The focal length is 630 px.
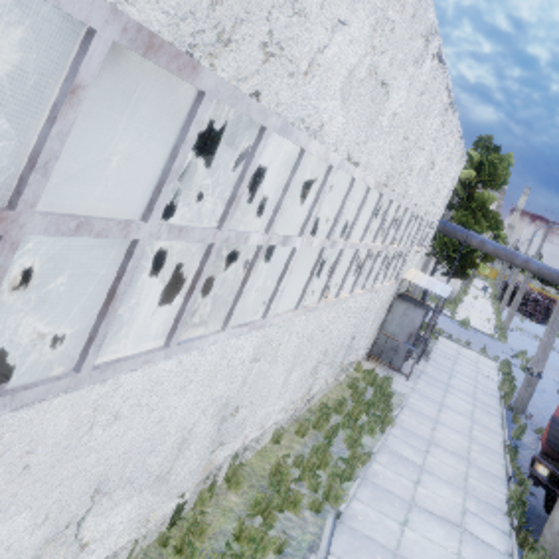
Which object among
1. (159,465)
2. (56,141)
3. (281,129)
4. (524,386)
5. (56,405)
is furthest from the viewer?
(524,386)

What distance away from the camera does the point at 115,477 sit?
643cm

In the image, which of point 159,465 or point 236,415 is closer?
point 159,465

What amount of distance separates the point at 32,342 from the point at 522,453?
13401 millimetres

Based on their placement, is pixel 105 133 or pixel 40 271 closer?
pixel 105 133

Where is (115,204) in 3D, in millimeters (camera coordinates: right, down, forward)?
(-3973, -1988, 16367)

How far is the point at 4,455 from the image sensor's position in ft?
14.9

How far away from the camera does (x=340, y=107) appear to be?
731 cm

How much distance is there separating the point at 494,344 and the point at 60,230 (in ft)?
121

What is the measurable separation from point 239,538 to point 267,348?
2425 millimetres

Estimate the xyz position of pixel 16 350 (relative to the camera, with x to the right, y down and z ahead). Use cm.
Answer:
(-431, 108, 1168)

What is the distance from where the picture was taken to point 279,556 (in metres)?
9.16

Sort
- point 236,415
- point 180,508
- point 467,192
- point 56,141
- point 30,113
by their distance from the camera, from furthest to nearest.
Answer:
1. point 467,192
2. point 30,113
3. point 236,415
4. point 180,508
5. point 56,141

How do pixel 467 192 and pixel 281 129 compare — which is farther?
pixel 467 192

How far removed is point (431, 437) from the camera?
16366 millimetres

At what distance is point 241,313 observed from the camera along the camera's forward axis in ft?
66.0

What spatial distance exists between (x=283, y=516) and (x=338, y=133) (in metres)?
5.85

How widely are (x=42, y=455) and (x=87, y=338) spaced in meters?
0.85

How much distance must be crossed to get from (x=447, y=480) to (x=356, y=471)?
2603 millimetres

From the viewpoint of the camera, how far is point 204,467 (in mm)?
9099

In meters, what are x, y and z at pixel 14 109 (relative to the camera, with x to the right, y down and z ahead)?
(-6.00, -4.03, 15.14)

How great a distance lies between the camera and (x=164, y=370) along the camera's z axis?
6.29 meters

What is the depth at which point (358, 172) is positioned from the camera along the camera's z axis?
379 inches
